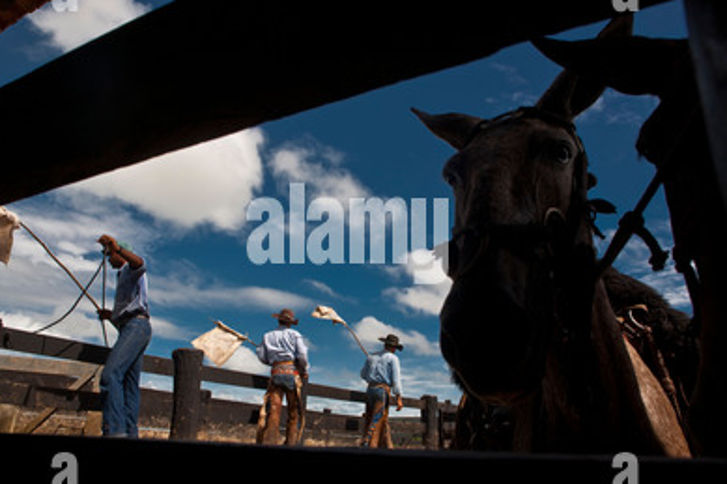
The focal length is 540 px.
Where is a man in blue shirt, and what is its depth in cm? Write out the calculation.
Location: (126, 342)
Edges: (122, 436), (128, 245)
Size in pixels = sqrt((128 - 122)^2 + (436 - 245)^2) = 191 px
Physical size ≈ 142.5 cm
Distance from the camera = focal length * physical size / size in pixels = 540 * 142.5 / 191 = 402.9 cm
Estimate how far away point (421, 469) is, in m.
0.600
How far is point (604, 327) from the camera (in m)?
1.755
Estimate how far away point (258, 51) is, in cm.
95.7
